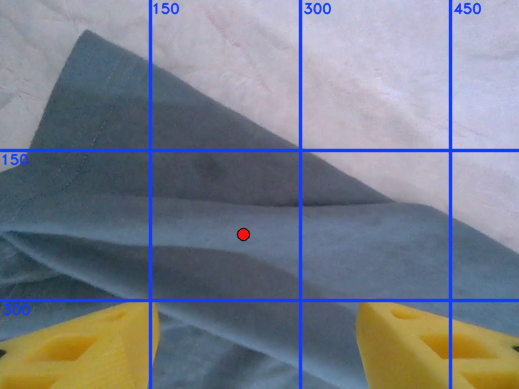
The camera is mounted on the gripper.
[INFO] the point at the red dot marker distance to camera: 16.2 centimetres
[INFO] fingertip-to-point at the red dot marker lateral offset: 0.6 centimetres to the left
